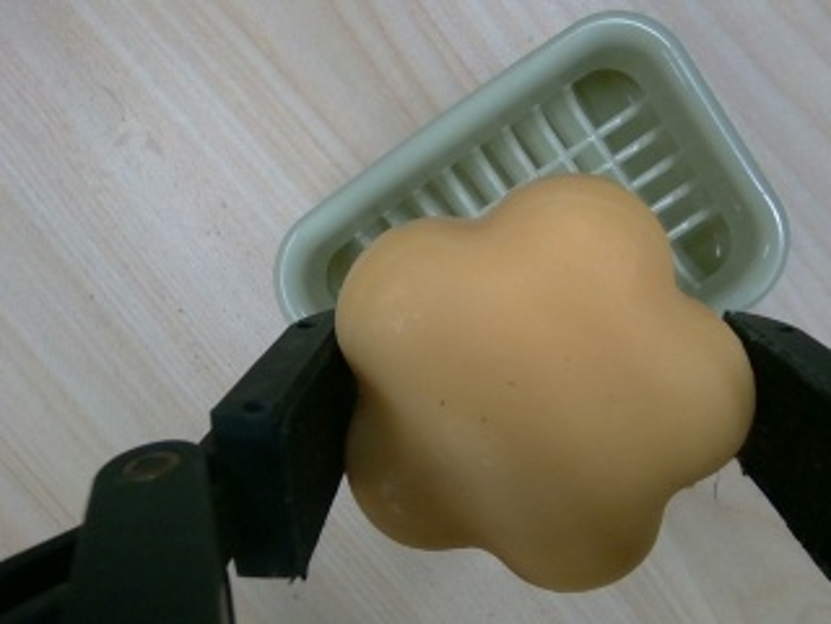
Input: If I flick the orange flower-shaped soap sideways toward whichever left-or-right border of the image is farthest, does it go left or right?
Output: Left
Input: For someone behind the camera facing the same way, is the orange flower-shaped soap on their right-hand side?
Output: Yes
